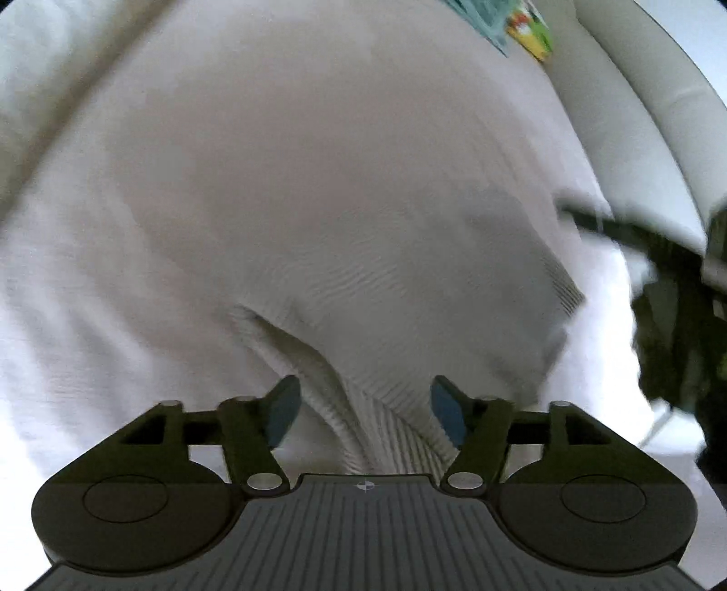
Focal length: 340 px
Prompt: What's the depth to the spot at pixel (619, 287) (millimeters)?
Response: 639 millimeters.

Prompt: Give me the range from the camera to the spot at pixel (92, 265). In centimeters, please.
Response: 13.8 centimeters.

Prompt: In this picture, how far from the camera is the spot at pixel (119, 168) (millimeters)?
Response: 156 millimeters.

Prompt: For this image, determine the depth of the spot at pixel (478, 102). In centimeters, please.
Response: 45.5 centimeters.

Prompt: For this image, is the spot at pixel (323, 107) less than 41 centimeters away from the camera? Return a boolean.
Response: True

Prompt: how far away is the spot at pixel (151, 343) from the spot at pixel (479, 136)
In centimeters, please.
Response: 45.9 centimeters.

